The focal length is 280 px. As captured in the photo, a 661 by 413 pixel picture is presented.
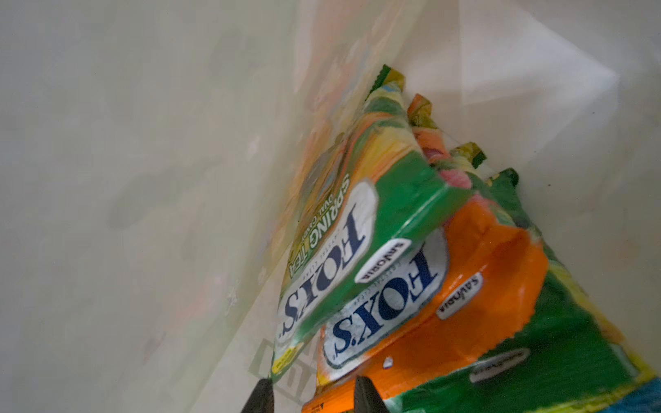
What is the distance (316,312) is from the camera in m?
0.12

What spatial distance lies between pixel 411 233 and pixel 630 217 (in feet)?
0.45

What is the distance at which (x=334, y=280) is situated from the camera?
10.9 centimetres

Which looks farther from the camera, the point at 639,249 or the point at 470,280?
the point at 639,249

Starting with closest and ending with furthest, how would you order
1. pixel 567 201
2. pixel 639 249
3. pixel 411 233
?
1. pixel 411 233
2. pixel 639 249
3. pixel 567 201

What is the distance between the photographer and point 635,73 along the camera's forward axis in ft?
0.53

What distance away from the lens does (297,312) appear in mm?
122

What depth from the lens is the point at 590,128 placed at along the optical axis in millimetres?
173

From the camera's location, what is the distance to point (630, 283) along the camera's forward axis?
0.14 meters

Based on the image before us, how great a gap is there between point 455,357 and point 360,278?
1.57 inches

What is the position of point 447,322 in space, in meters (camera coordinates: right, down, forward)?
(0.041, 0.039, 0.098)

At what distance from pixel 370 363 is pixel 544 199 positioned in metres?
0.15

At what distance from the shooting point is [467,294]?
98mm

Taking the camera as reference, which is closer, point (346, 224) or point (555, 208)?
point (346, 224)

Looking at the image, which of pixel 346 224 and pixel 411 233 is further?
pixel 346 224

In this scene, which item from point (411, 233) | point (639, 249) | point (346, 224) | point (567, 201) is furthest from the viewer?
point (567, 201)

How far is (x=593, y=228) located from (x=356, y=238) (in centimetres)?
14.3

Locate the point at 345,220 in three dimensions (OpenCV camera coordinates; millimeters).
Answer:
(6, 6, 115)

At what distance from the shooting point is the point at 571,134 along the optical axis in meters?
0.18

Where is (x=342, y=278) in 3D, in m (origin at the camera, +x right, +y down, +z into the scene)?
(0.004, 0.027, 0.105)

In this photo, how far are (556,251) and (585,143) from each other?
60 mm

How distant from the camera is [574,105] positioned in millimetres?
182

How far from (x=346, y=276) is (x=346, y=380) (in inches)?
1.99
